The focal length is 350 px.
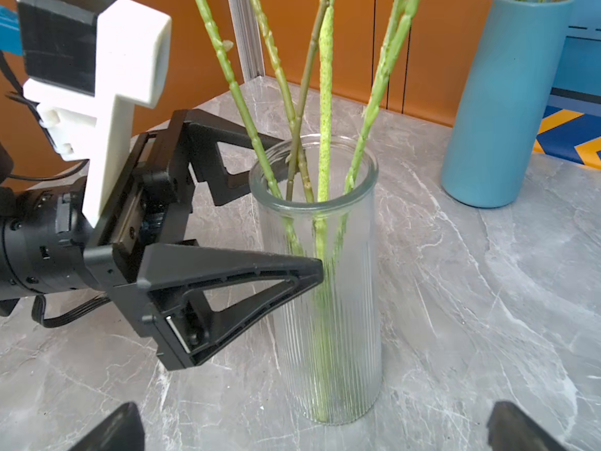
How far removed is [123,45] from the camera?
5.22 inches

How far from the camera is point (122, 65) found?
0.445ft

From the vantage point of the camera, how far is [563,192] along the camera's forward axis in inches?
17.58

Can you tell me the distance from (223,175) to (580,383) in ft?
1.07

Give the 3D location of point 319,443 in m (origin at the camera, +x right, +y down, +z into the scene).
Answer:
(0.015, 0.157, 0.273)

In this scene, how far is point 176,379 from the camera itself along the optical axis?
0.32m

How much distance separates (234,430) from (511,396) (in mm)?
226

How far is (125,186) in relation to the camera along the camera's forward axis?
0.18m

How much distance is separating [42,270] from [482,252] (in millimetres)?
394

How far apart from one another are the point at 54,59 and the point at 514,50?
0.37m

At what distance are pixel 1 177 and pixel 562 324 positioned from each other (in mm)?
433

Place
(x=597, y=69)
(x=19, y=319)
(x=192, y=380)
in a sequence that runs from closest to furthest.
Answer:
(x=192, y=380)
(x=19, y=319)
(x=597, y=69)

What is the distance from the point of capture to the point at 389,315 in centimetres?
34.6

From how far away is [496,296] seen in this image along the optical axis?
0.35 meters

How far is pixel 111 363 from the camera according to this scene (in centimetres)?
34.4

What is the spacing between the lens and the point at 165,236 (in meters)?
0.19

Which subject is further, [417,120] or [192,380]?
[417,120]

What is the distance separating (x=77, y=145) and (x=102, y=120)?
30 mm

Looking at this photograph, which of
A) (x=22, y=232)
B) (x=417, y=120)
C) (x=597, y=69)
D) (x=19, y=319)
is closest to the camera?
(x=22, y=232)

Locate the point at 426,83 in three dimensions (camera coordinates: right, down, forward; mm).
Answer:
(230, -242, 622)

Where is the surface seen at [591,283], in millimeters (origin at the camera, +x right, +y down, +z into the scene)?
(297, 54, 345)

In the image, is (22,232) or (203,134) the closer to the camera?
(22,232)

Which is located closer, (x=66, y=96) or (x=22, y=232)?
(x=66, y=96)
